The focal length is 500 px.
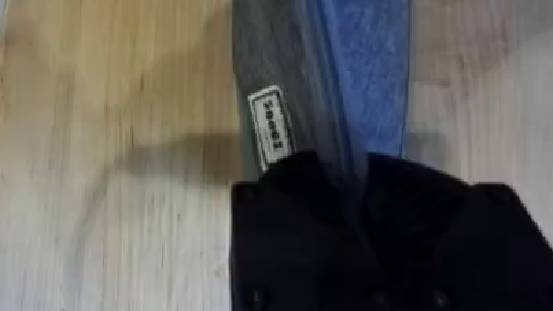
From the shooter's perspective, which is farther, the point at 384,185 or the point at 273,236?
the point at 384,185

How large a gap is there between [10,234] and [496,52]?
280 millimetres

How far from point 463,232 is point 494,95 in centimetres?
13.9

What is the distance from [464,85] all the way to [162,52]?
16.1 cm

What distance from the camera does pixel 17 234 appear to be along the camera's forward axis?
10.73 inches

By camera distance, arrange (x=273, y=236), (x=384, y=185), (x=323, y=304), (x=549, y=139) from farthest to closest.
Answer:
(x=549, y=139) > (x=384, y=185) > (x=273, y=236) > (x=323, y=304)

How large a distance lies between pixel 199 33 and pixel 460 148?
0.150 m

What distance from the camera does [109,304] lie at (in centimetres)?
26.7

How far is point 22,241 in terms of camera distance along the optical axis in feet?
0.892

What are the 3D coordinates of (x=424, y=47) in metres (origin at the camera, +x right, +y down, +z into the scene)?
(0.076, -0.056, 0.268)

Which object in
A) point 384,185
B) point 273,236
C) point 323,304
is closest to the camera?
point 323,304

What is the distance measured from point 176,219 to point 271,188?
0.389ft

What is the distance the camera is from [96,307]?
26.7 cm

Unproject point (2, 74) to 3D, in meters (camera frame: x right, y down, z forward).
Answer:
(-0.163, -0.048, 0.280)

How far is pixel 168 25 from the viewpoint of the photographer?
27.7cm

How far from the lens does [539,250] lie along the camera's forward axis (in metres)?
0.142

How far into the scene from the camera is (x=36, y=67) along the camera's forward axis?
279 mm

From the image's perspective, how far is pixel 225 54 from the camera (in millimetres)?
274

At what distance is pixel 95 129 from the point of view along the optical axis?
275 mm

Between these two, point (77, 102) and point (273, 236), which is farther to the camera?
point (77, 102)

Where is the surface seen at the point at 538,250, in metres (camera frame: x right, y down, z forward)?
(0.069, 0.025, 0.142)

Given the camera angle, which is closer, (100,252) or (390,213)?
(390,213)
